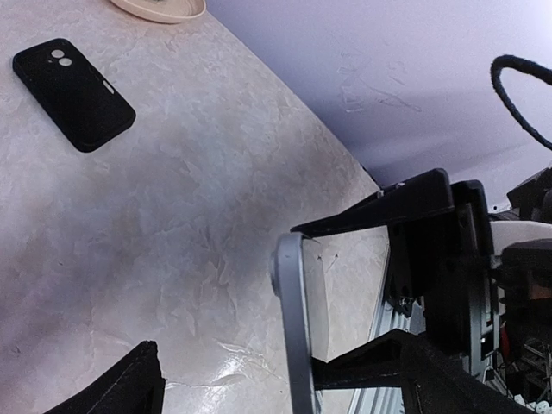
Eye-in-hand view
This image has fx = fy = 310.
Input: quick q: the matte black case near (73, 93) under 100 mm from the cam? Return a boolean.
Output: false
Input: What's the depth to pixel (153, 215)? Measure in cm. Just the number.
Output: 25.7
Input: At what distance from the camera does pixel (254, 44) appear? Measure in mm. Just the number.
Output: 582
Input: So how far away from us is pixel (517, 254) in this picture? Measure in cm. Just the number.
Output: 9.3
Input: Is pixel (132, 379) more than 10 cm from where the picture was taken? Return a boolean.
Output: false
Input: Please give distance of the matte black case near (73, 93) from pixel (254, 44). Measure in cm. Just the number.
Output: 43.8
